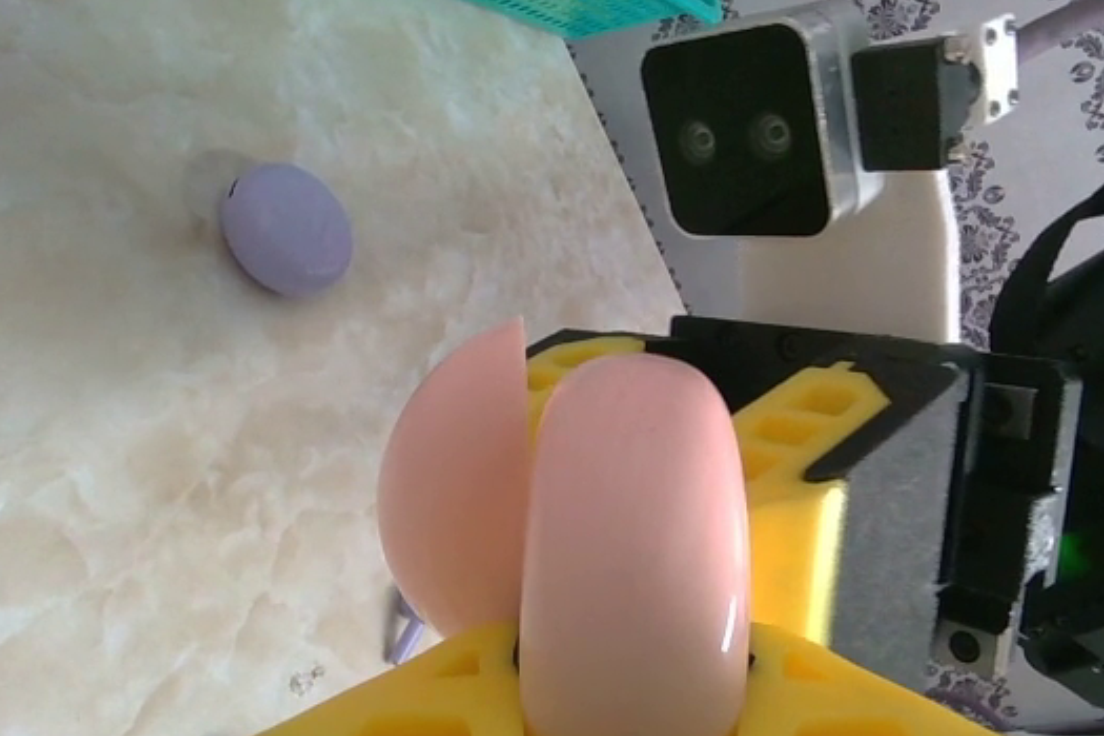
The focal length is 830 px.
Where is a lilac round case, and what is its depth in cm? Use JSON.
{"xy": [287, 230], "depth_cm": 29.0}
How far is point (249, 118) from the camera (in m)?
0.316
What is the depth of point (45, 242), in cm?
23.5
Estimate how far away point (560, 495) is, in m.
0.071
